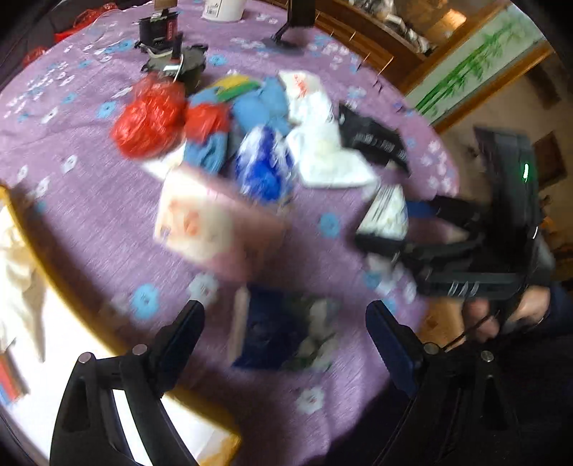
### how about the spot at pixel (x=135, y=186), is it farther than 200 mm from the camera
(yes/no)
no

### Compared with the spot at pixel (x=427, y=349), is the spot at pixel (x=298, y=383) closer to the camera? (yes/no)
no

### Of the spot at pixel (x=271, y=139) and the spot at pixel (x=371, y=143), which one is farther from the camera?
the spot at pixel (x=371, y=143)

